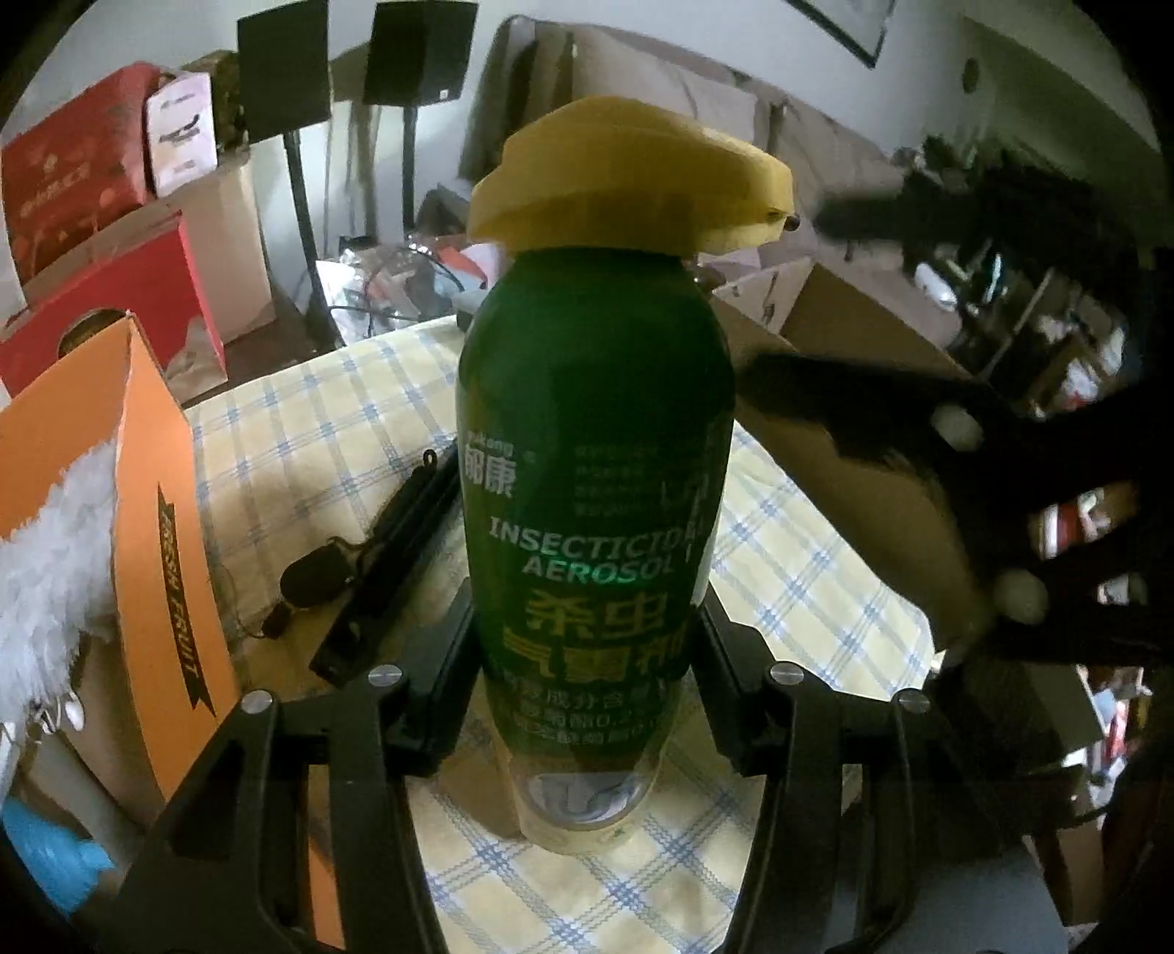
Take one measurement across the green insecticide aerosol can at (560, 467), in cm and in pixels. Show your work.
Physical size ≈ 5.0 cm
Opposite edges: (457, 444), (720, 505)
Size in pixels = √((720 - 457)² + (505 - 444)²) = 270 px
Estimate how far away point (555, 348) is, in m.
0.07
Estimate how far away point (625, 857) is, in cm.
13.3
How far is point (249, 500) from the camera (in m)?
0.20
